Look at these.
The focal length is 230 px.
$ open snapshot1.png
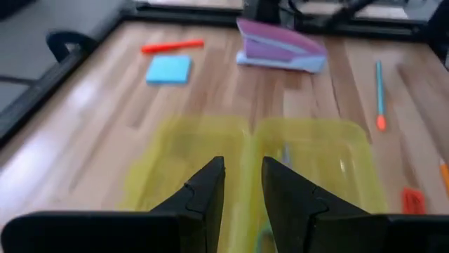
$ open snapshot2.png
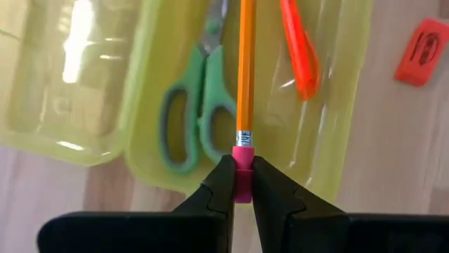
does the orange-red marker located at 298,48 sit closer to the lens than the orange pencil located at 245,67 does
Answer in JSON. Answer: {"answer": false}
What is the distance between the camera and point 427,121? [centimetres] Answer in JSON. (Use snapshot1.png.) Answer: {"answer_cm": 36}
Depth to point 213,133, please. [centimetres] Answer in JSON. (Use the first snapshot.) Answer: {"answer_cm": 35}
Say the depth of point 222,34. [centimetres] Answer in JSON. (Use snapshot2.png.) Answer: {"answer_cm": 18}
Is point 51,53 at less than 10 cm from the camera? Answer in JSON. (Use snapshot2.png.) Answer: {"answer": false}
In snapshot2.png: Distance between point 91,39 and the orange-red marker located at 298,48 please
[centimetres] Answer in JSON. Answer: {"answer_cm": 17}
